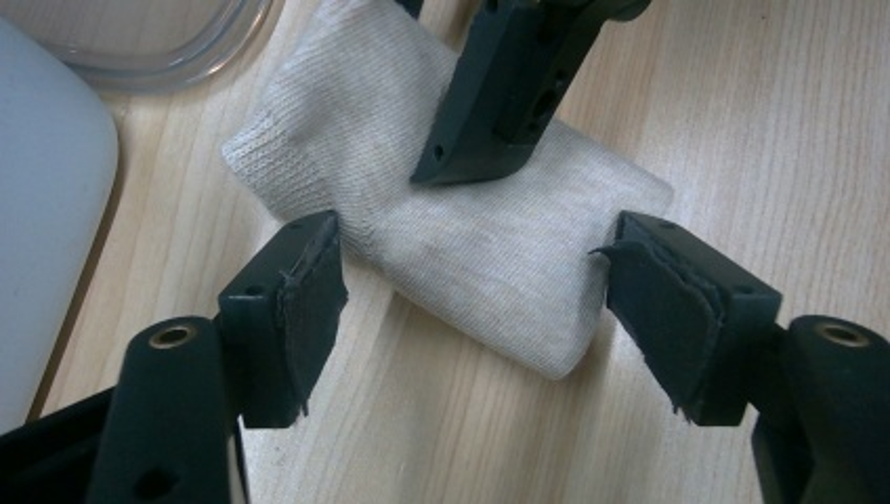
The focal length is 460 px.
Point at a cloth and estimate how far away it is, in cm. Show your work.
Location: (479, 246)
Edge pixels: (279, 71), (604, 289)
Size in the image = sqrt((604 - 279)**2 + (289 - 71)**2) = 391 px
Real size ~ 7.5 cm
Depth = focal length * real size / size in the image = 460 * 7.5 / 391 = 8.8 cm
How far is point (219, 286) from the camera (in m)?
0.126
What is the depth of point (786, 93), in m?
0.122
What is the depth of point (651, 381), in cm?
11.1
